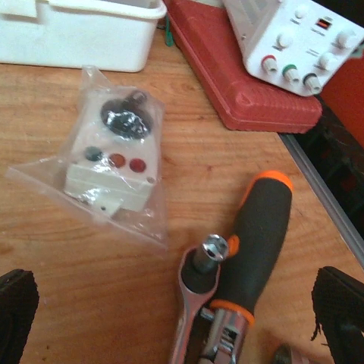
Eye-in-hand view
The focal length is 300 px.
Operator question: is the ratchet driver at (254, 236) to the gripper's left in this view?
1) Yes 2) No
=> 2
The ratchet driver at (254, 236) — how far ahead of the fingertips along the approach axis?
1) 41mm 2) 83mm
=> 2
